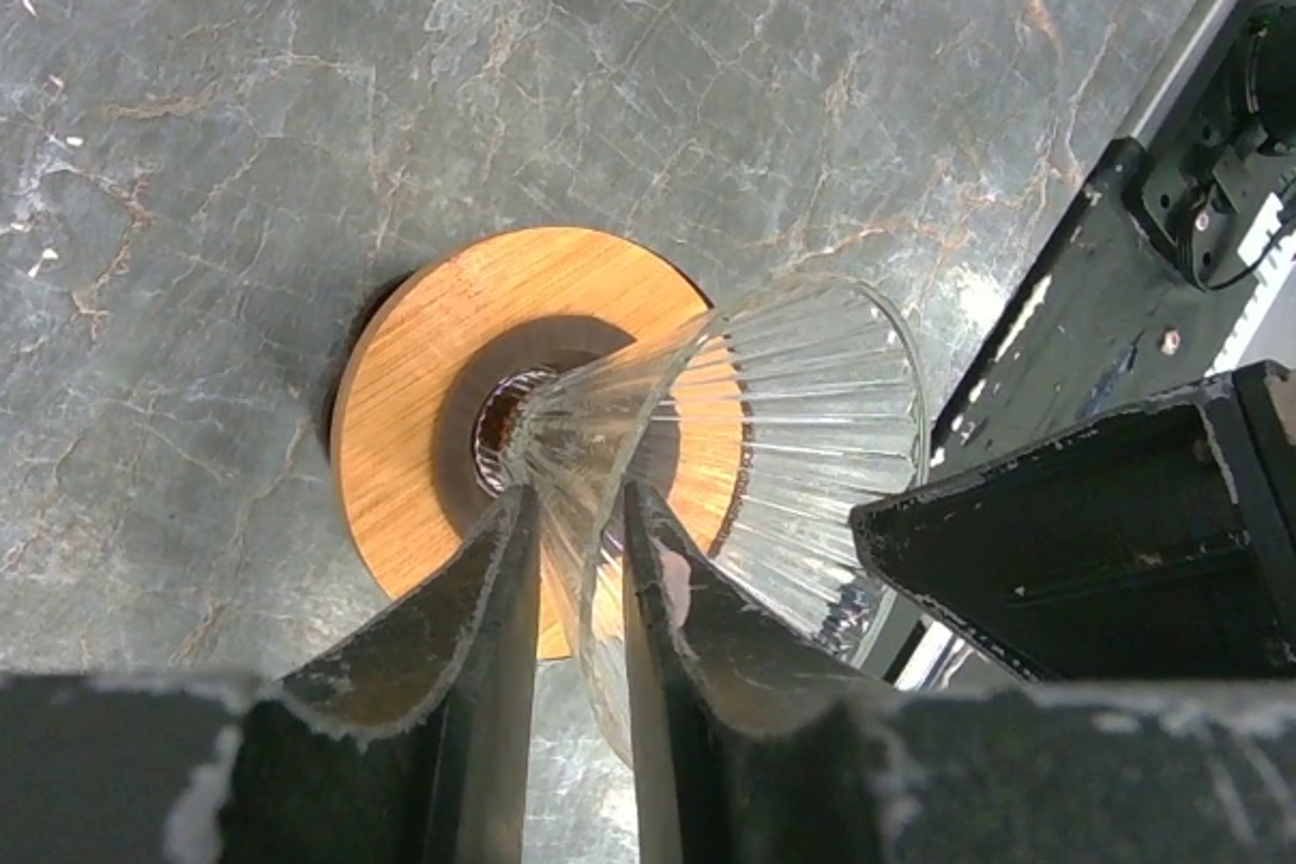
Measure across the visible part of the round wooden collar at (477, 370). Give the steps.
True span ≈ 8.3 cm
Edge pixels: (343, 501), (617, 235)
Span in the image = √((617 − 343)² + (501 − 235)²) = 382 px
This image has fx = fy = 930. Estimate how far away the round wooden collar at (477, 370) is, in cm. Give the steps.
Depth = focal length × true span ÷ span in the image = 930 × 8.3 ÷ 382 = 20.2 cm
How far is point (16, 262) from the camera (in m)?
0.25
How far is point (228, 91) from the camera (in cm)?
26.4
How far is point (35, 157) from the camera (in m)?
0.25
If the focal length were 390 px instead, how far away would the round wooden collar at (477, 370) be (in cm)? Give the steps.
Depth = focal length × true span ÷ span in the image = 390 × 8.3 ÷ 382 = 8.5 cm
